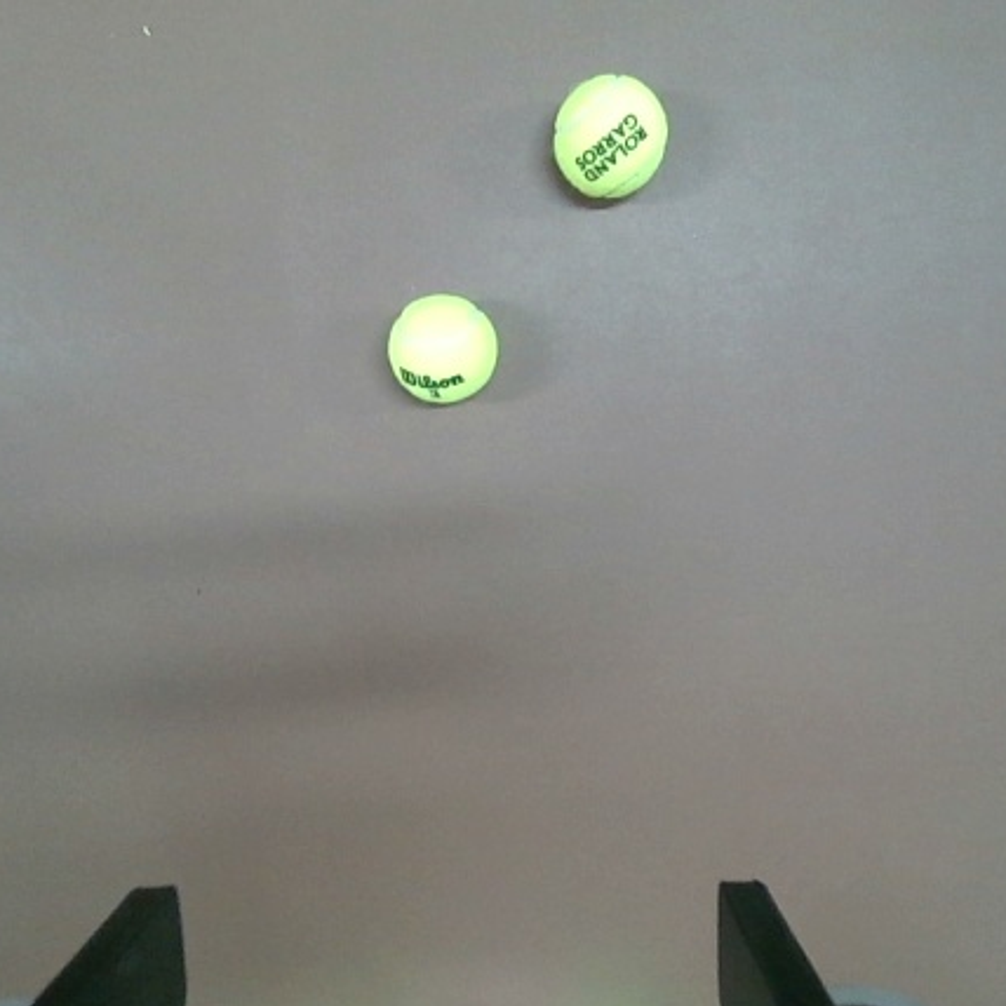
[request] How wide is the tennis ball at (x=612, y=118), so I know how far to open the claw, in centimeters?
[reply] Maybe 6.5 cm.
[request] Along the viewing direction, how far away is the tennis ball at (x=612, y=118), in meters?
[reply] 0.517 m.
